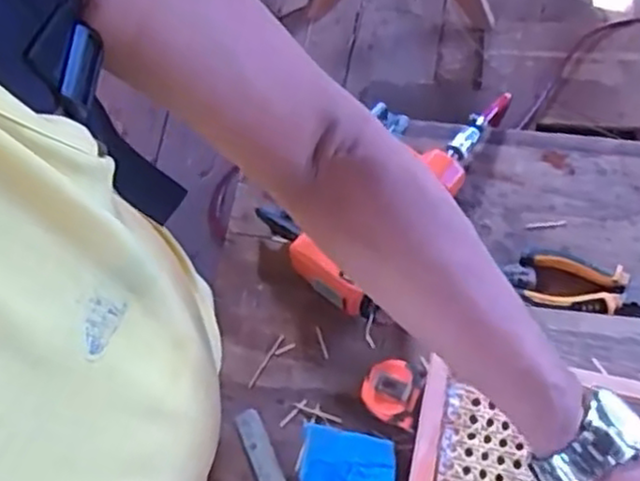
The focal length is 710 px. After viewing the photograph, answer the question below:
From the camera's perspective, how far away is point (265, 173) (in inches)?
16.27

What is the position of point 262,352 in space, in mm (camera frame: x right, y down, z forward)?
(-58, 114, 723)

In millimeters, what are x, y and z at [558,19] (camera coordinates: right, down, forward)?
(612, -566, 1811)

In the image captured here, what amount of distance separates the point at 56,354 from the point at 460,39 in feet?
5.658

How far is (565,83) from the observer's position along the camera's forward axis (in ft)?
5.668

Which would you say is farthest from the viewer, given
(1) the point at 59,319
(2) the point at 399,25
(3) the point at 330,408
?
(2) the point at 399,25

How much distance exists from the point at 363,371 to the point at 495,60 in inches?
50.10

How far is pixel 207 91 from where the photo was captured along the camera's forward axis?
1.085 feet

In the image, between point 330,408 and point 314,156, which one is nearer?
point 314,156

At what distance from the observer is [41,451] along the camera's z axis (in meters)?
0.294

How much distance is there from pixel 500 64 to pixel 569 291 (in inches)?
45.08

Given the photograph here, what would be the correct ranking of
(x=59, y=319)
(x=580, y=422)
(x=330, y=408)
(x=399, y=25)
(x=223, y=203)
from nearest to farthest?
(x=59, y=319) → (x=580, y=422) → (x=330, y=408) → (x=223, y=203) → (x=399, y=25)

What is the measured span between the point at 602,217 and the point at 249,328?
40.0 centimetres

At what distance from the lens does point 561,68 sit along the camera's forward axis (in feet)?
5.729

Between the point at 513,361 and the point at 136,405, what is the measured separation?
20.6 cm

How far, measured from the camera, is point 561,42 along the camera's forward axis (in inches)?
69.77

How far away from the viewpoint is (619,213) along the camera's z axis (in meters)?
0.768

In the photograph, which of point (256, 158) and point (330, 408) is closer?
point (256, 158)

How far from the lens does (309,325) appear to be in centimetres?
73.3

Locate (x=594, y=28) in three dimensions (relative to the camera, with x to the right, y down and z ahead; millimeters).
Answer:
(695, -536, 1790)

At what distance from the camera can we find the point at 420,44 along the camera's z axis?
178.7 centimetres

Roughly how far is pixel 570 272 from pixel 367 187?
0.409 metres

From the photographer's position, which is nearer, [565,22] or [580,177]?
[580,177]
